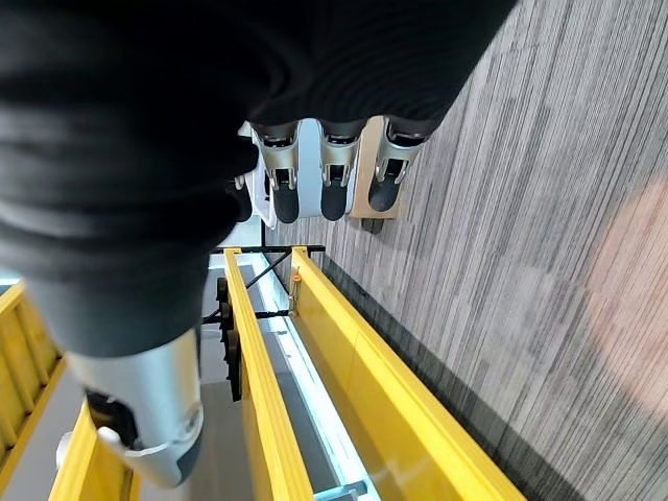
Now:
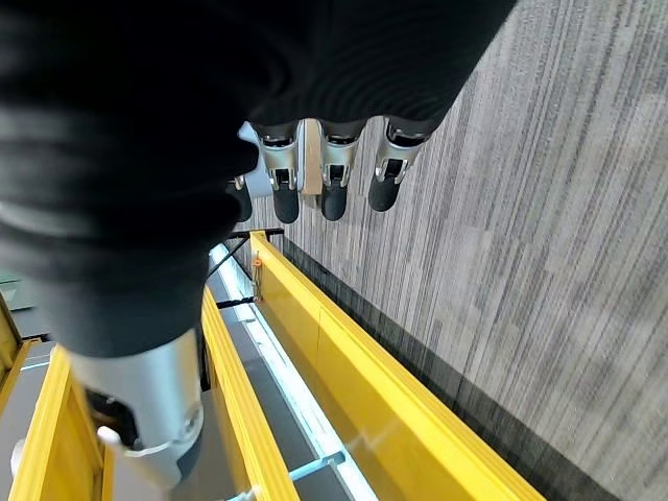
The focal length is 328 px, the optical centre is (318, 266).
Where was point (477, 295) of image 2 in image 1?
[532, 341]
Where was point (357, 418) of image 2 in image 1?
[387, 451]
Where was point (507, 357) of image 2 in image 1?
[561, 412]
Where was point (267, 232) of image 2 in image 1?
[309, 248]
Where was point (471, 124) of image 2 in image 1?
[539, 161]
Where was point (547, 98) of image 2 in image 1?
[628, 142]
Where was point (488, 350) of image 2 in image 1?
[540, 401]
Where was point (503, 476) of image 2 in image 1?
out of view
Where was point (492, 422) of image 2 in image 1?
[536, 478]
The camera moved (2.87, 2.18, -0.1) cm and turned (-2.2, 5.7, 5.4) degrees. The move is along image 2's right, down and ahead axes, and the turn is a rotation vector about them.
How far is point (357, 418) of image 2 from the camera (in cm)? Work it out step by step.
Match in image 1: (387, 451)
Lens distortion: small
Without the rotation = (387, 451) rotated by (2.2, -5.7, -5.4) degrees = (368, 426)
Shift in x = 368 − 357 = 11 px
Pixels from centre = 368 − 318 = 50 px
Depth = (focal length × move right − pixels from centre × move ahead) / shift = (328 × 2.87 − 50 × (-0.1)) / 11 = (941.36 − (-5)) / 11 = 946.36 / 11 = 86.0 cm
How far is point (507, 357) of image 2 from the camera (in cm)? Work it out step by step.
Match in image 1: (561, 412)
Lens distortion: small
Without the rotation = (561, 412) rotated by (2.2, -5.7, -5.4) degrees = (522, 368)
Shift in x = 522 − 507 = 15 px
Pixels from centre = 522 − 318 = 204 px
Depth = (focal length × move right − pixels from centre × move ahead) / shift = (328 × 2.87 − 204 × (-0.1)) / 15 = (941.36 − (-20.4)) / 15 = 961.76 / 15 = 64.1 cm
